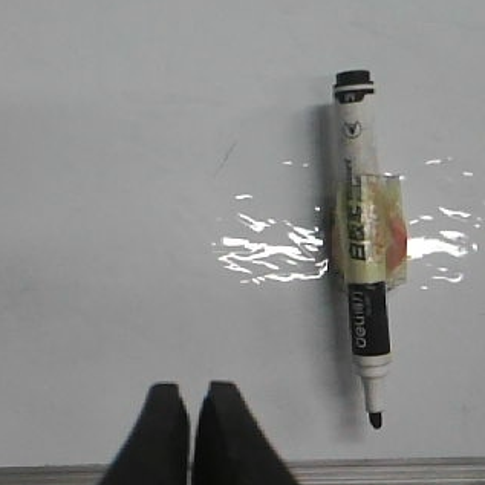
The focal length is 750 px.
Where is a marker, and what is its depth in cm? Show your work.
Location: (352, 86)
Opposite edges: (351, 70), (377, 427)
Apparent span = √((377 − 351)² + (427 − 70)²) = 358 px
Actual span ≈ 13.6 cm
Depth = focal length × actual span / apparent span = 750 × 13.6 / 358 = 28.5 cm
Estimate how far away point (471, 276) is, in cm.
31.0
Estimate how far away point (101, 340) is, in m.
0.304
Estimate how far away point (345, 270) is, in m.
0.288
